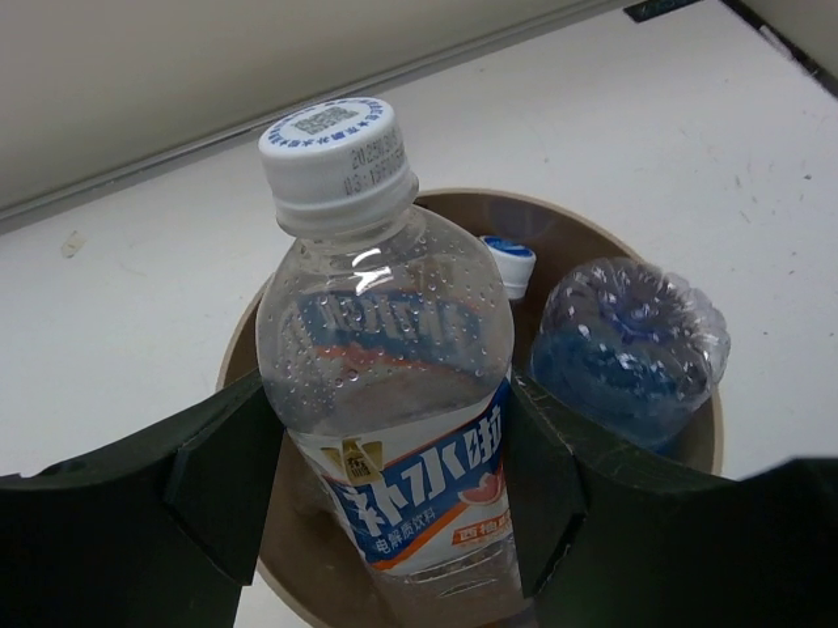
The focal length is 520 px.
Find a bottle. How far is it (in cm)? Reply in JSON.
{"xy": [385, 317], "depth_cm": 11.4}
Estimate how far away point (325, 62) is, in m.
0.602
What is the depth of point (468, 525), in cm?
14.5
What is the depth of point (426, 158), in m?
0.567
